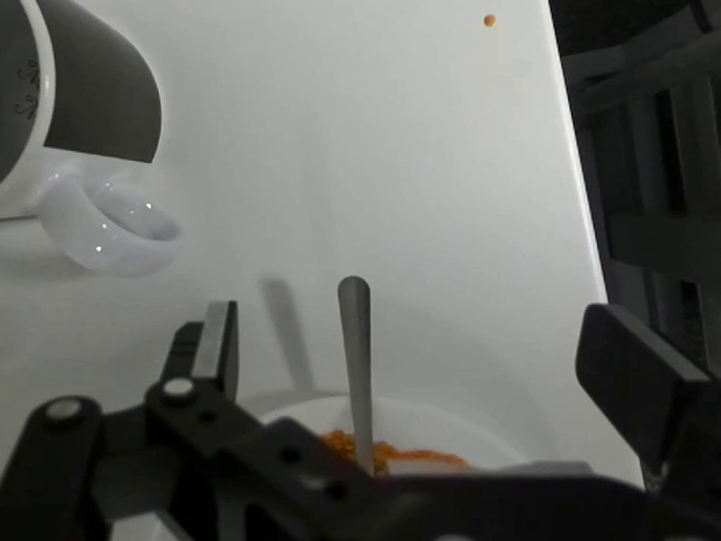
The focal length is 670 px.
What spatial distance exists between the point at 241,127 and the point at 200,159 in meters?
0.022

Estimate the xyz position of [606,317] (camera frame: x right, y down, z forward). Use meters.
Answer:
(0.055, 0.011, 0.158)

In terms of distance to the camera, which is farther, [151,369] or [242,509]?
[151,369]

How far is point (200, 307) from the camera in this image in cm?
28.2

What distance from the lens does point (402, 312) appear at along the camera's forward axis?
0.279m

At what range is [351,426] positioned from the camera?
0.932 feet

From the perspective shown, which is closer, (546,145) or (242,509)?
(242,509)

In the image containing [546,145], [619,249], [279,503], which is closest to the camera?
[279,503]

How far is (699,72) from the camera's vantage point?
2.160ft

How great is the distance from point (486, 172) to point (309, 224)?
74 mm

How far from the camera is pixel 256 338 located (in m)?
0.282

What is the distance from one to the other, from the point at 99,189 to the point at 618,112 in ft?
3.178

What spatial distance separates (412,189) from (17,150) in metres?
0.166

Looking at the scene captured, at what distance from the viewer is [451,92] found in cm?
27.0

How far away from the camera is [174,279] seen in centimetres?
28.0

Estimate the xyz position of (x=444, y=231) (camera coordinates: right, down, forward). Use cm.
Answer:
(3.4, -1.6, 27.6)

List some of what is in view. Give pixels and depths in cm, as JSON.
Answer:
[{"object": "metal utensil handle", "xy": [355, 329], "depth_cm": 27.5}, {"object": "dark panel", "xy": [107, 77], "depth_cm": 21.2}]

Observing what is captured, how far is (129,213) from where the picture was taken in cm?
23.4
